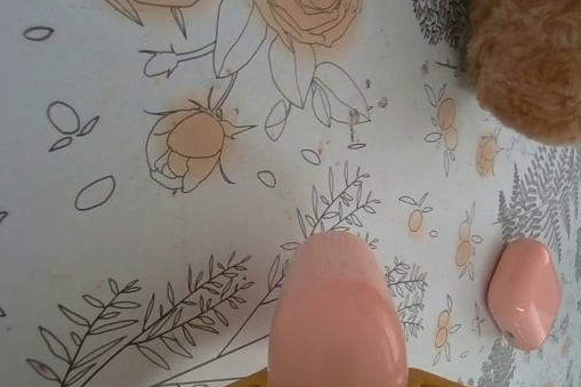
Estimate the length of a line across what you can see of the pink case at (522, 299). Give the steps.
True size ≈ 5.0 cm
Edge pixels: (507, 339), (544, 246)
Size in the image = √((544 - 507)² + (339 - 246)²) = 100 px
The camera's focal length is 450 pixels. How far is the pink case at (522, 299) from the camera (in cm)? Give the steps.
Depth = focal length × true size / size in the image = 450 × 5.0 / 100 = 22.5 cm
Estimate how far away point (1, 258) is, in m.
0.073
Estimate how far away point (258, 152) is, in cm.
10.8
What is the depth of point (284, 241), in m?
0.118
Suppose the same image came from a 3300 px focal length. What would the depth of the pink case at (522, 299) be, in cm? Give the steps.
Depth = focal length × true size / size in the image = 3300 × 5.0 / 100 = 165.0 cm
